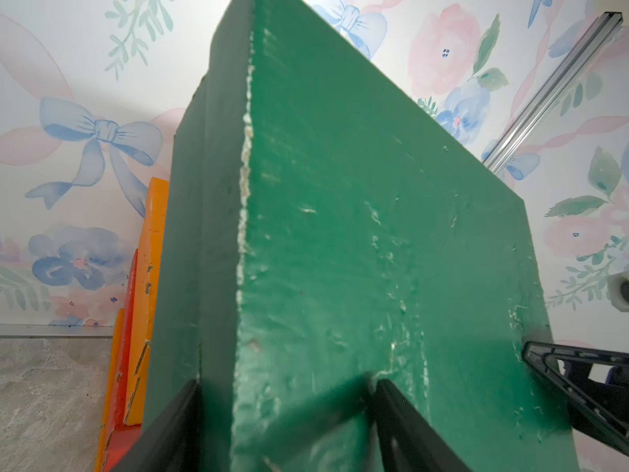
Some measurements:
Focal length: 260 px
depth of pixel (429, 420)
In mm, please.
approx. 122 millimetres
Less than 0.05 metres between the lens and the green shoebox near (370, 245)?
nope
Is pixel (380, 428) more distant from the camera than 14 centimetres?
nope
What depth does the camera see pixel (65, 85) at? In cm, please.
approx. 31.1 centimetres
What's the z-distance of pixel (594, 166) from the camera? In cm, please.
approx. 58.2 centimetres
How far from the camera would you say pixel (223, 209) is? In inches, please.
approx. 3.2 inches
